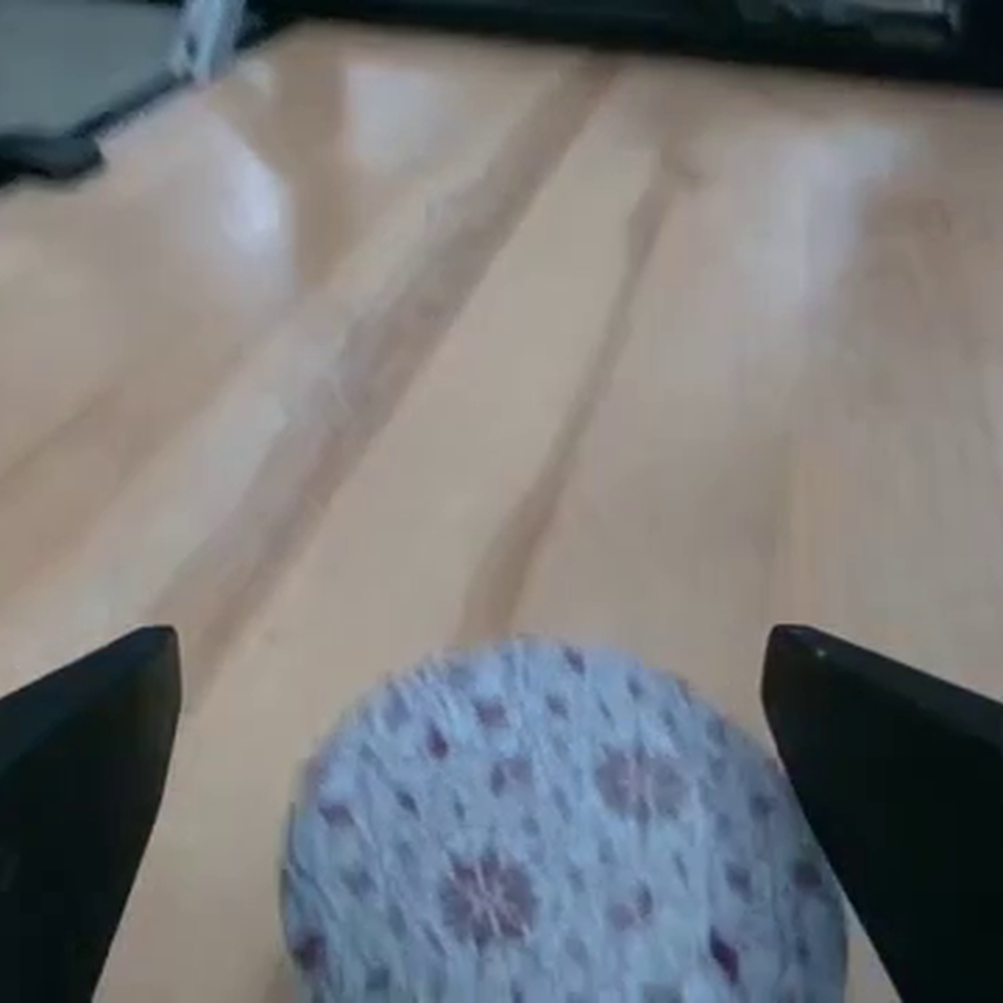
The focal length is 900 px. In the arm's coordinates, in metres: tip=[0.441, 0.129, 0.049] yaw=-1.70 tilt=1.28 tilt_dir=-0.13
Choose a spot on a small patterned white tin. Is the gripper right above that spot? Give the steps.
Small patterned white tin: at (558, 820)
Where the gripper would land: (455, 869)
Error right in the image ≈ 0.008 m
Error up in the image ≈ -0.021 m (measured parallel to the ground, though from here the point appears above the landing spot)
Image right, in the arm's axes = (cos(yaw), sin(yaw)) = (cos(-1.70), sin(-1.70)) = (-0.129, -0.992)
Image up, in the arm's axes = (-sin(yaw), cos(yaw)) = (0.992, -0.129)
Move = error right × image right + error up × image up = 0.008 × (-0.129, -0.992) + (-0.021) × (0.992, -0.129) = (-0.022, -0.005) m
Target = tip + move = (0.441, 0.129) + (-0.022, -0.005) = (0.419, 0.124) m
Length of the move = √((-0.022)² + (-0.005)²) = 0.023 m
Lined up (within 0.02 m)? 0.023 ≥ 0.02, so no
